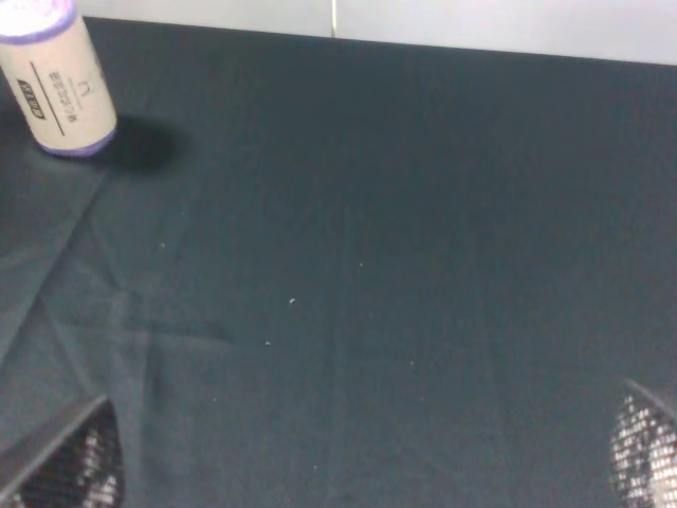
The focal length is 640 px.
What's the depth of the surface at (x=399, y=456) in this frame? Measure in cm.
36.6 cm

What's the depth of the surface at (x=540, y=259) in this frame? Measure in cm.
46.2 cm

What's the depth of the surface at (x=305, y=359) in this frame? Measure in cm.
40.5 cm

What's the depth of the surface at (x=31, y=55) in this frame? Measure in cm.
44.3 cm

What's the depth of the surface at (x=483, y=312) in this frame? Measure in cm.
43.1 cm

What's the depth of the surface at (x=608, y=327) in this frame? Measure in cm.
42.5 cm

